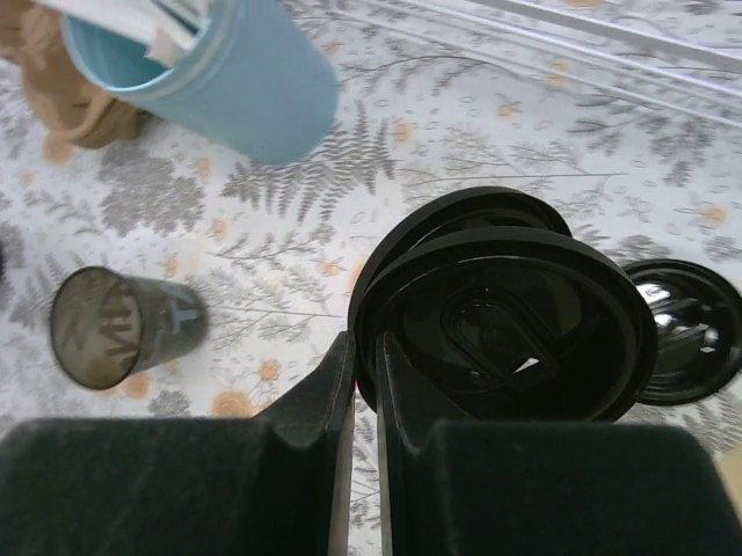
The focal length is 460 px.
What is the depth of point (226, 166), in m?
0.400
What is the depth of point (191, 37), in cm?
28.7
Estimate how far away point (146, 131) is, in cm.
42.6
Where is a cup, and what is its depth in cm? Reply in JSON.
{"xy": [117, 324], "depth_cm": 34.1}
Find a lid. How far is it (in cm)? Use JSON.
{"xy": [693, 304], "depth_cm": 26.5}
